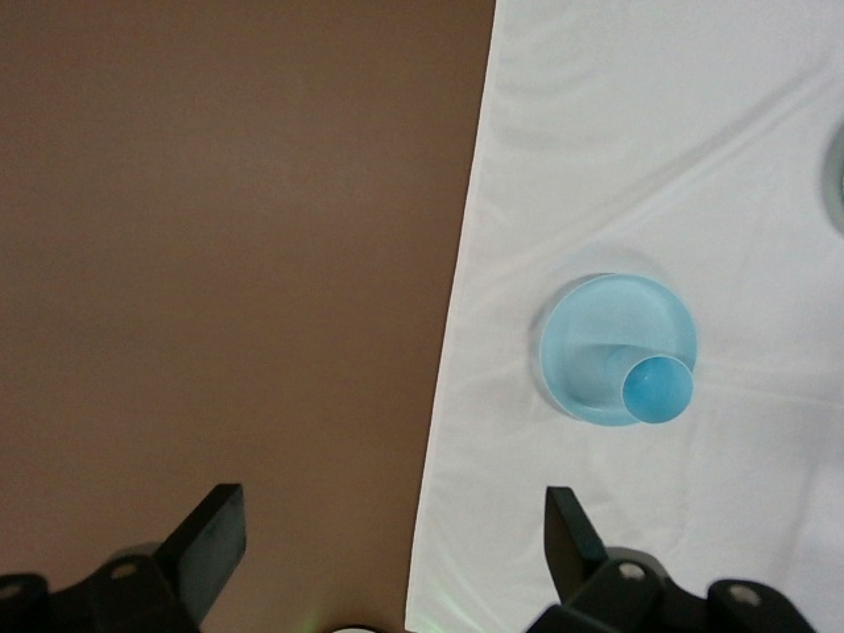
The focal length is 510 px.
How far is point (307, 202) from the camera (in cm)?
59.8
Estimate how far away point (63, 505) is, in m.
0.674
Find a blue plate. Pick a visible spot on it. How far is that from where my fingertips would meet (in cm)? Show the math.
Where the fingertips would meet: at (394, 515), depth ~ 16.4 cm
Blue plate: at (611, 310), depth ~ 60.4 cm
Forward = object depth - fingertip depth = 60.4 - 16.4 = 44.0 cm
Right of the fingertips ~ 22.9 cm
Down from the fingertips ~ -7.6 cm
Distance = sqrt(forward**2 + right**2 + down**2) = sqrt(44.0**2 + 22.9**2 + (-7.6)**2) = 50.2 cm
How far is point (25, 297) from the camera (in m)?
0.627
